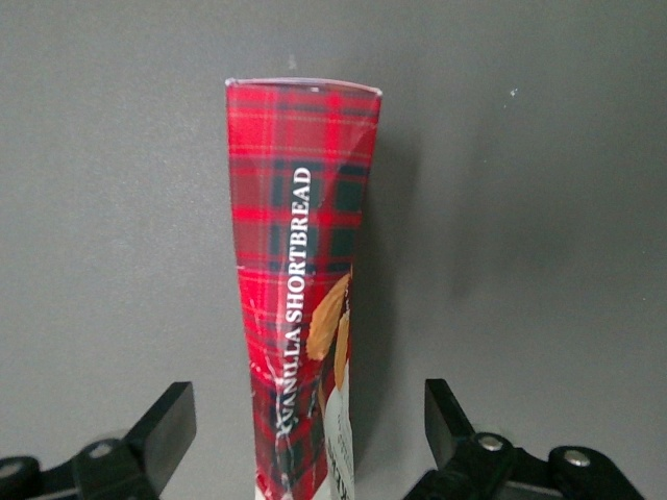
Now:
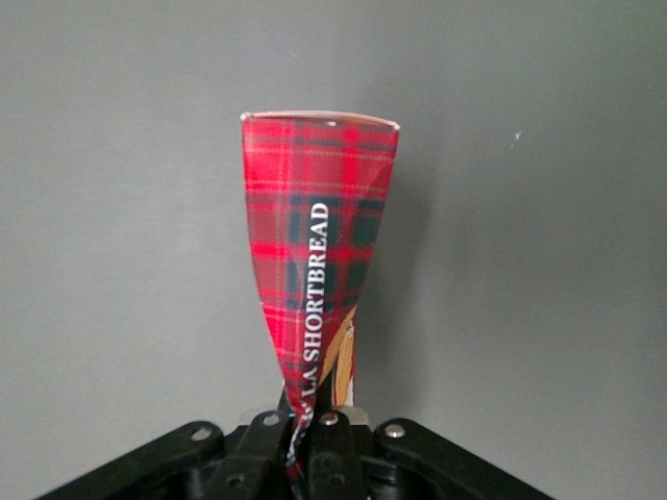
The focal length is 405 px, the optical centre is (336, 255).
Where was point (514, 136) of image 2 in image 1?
[509, 94]
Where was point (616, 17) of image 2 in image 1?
out of view
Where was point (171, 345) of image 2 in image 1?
[64, 351]
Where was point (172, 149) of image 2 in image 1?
[52, 98]
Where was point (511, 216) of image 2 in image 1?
[500, 199]
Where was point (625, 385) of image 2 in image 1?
[631, 410]
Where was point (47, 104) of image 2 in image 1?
out of view
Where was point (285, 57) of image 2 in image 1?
out of view
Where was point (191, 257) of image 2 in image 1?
[85, 242]
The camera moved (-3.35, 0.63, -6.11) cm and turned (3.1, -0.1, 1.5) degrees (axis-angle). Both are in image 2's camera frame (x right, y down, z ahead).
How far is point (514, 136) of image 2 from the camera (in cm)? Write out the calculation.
Same point in image 1: (509, 94)
Lens distortion: small
Without the rotation = (509, 94) rotated by (-3.1, 0.1, -1.5) degrees = (502, 114)
Shift in y = 114 - 136 = -22 px
Pixels from centre = 114 - 255 = -141 px
Depth = (focal length * move down - pixels from centre * move ahead) / shift = (405 * 0.63 - (-141) * (-6.11)) / (-22) = (255.15 - 861.51) / (-22) = -606.36 / (-22) = 27.6 cm
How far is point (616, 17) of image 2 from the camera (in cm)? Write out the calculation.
Same point in image 1: out of view, so can't triangulate
Estimated depth ≈ 26.9 cm
